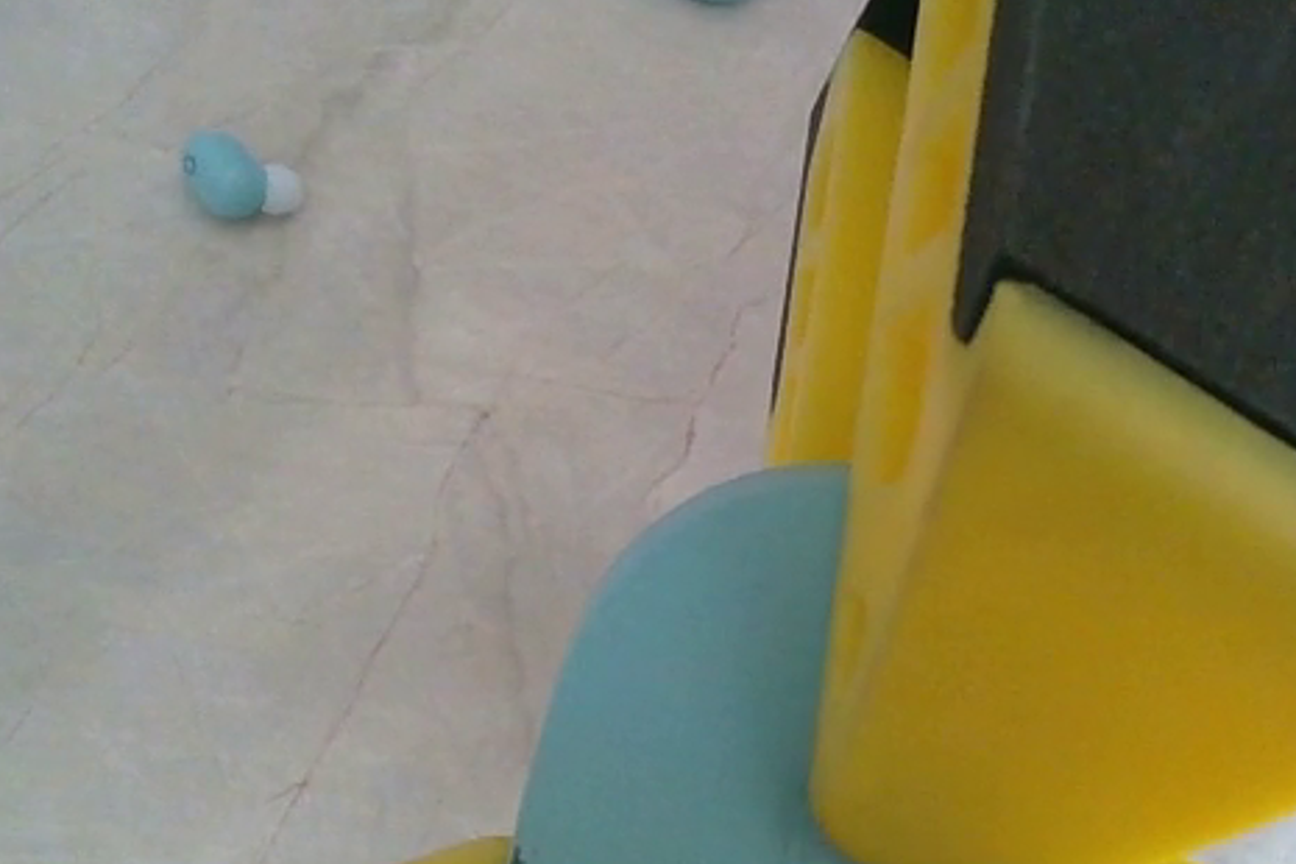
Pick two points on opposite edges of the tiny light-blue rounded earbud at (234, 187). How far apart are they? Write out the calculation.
Physical size: about 1.7 cm
Edge pixels: (217, 217), (253, 157)
Apparent size = sqrt((253 - 217)^2 + (217 - 157)^2) = 70 px
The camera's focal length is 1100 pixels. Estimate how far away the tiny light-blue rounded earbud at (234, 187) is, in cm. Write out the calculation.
Distance from the camera = focal length * physical size / apparent size = 1100 * 1.7 / 70 = 26.7 cm
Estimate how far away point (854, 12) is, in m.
0.382
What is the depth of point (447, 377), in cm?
27.4
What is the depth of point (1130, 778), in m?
0.059
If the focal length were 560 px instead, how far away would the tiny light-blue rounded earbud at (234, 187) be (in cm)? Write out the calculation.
Distance from the camera = focal length * physical size / apparent size = 560 * 1.7 / 70 = 13.6 cm
